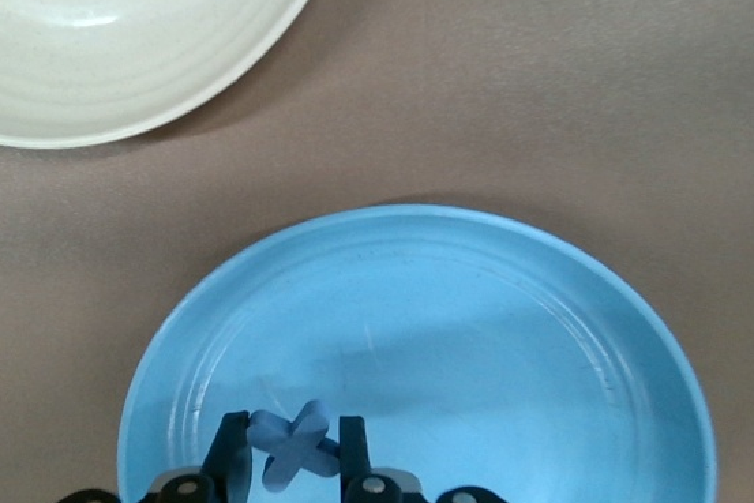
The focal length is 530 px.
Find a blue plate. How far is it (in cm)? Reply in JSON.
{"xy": [505, 366], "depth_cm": 18.9}
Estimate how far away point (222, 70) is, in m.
0.158
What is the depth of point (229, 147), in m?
0.185
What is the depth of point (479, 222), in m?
0.157
